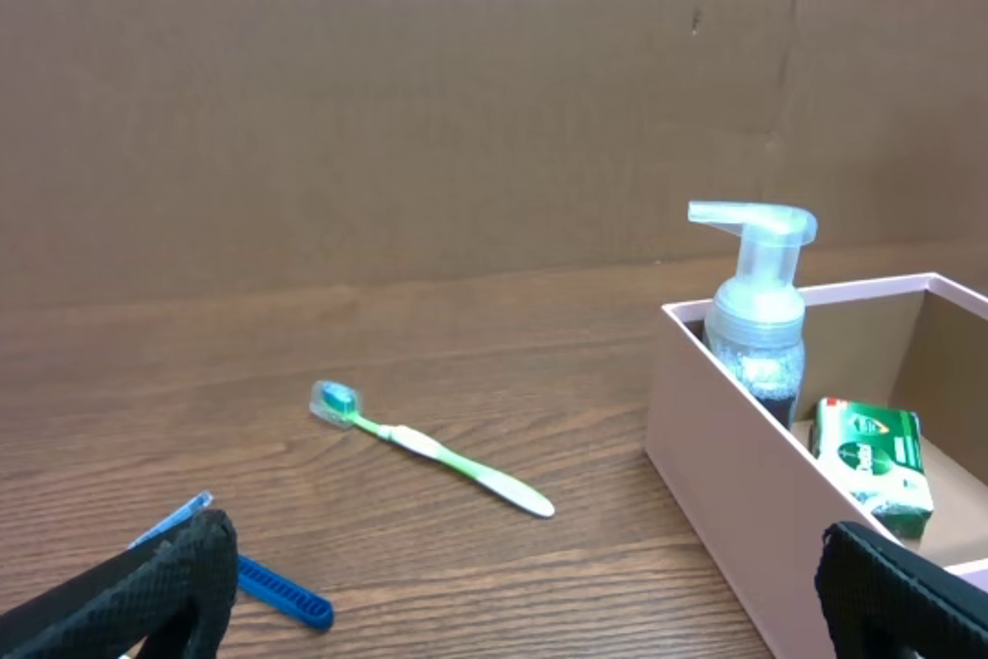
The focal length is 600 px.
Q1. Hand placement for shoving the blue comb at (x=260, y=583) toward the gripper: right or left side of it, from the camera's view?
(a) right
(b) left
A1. b

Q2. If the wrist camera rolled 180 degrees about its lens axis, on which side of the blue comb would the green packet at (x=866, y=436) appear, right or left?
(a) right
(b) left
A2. b

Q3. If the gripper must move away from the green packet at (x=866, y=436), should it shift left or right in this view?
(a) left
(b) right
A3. a

